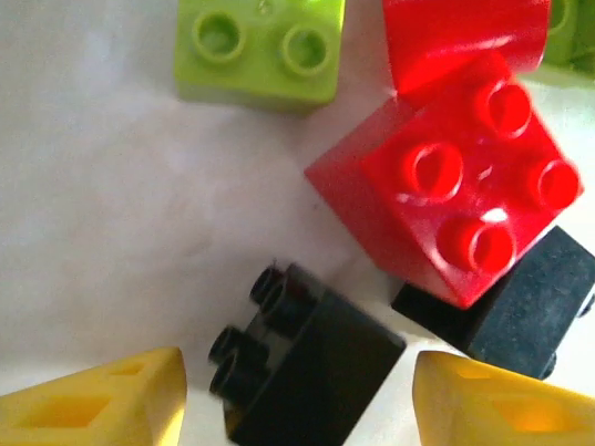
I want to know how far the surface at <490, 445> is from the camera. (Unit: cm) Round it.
Around 6 cm

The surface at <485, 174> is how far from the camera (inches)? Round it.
Around 3 in

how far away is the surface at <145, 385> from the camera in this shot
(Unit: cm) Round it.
Around 7 cm

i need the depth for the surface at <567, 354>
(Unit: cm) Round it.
Around 13 cm

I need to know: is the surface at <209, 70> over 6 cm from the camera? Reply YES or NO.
YES

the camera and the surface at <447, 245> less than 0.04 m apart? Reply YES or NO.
NO

